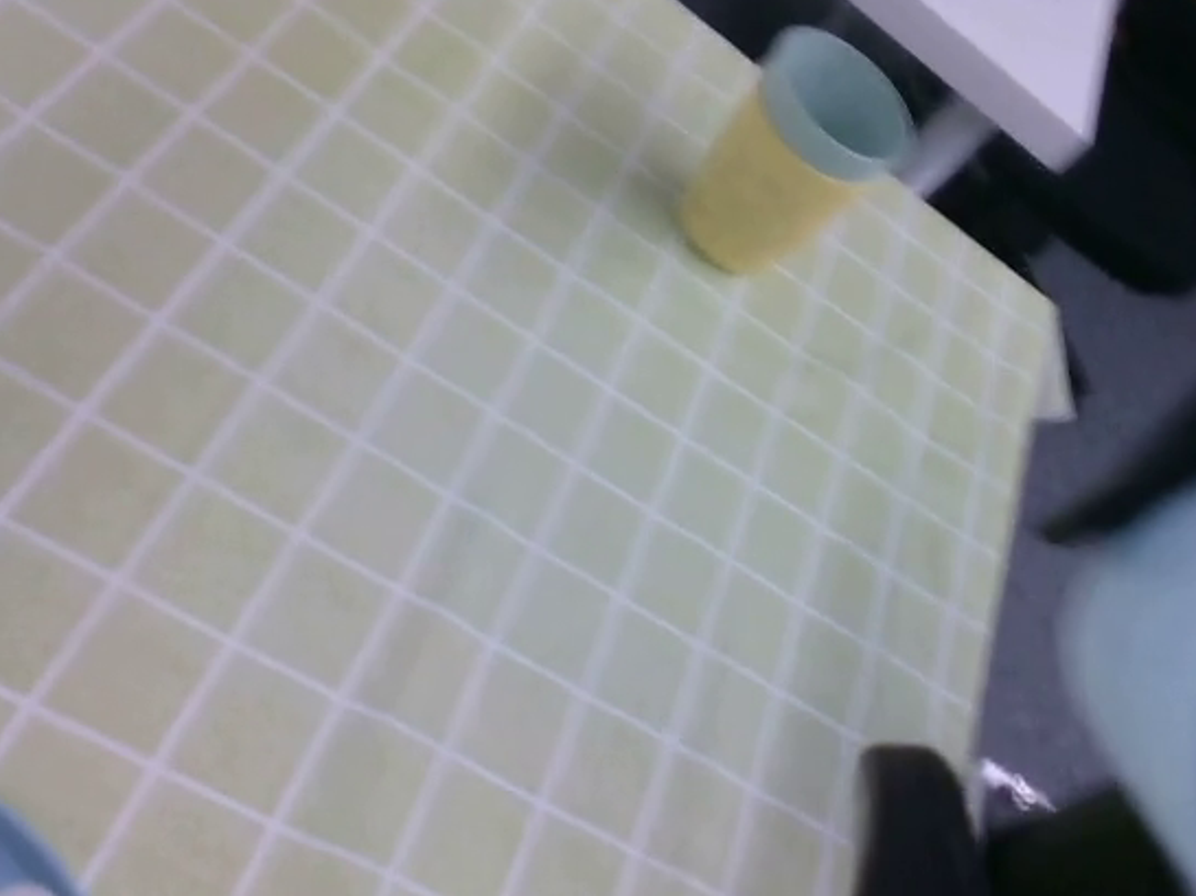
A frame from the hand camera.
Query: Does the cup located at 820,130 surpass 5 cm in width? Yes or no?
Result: yes
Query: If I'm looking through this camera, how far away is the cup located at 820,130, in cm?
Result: 62.6
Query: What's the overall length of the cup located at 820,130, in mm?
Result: 127
